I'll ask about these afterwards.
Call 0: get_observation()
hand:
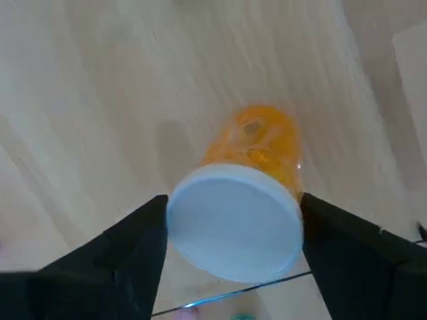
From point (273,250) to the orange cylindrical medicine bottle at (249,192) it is 22 millimeters.
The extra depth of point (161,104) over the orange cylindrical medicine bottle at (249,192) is 69 millimeters.
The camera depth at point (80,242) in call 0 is 194 millimeters.
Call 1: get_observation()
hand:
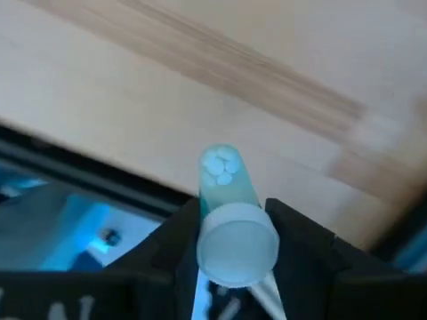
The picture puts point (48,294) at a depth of 36 millimeters.
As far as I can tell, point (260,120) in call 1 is 164 millimeters from the camera.
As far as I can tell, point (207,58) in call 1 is 148 millimeters from the camera.
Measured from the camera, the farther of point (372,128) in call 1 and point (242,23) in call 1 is point (372,128) in call 1.
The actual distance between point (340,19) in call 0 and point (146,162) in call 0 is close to 120 millimeters.
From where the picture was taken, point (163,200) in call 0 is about 98 millimeters away.
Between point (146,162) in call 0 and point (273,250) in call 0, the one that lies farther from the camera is point (146,162) in call 0.
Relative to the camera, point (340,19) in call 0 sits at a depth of 130 millimeters.
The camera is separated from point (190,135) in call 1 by 169 millimeters.
